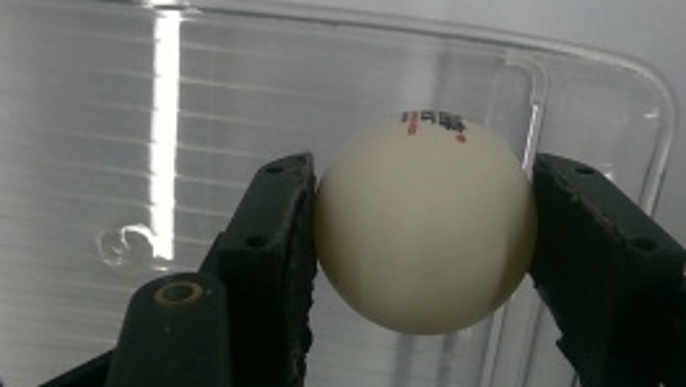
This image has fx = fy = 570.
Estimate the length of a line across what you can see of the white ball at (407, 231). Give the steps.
Real size ≈ 3.3 cm
Opposite edges: (325, 273), (523, 174)
Size in the image = √((523 - 325)² + (273 - 174)²) = 221 px
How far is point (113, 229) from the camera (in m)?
0.190
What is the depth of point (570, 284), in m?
0.079
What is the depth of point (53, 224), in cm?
19.0
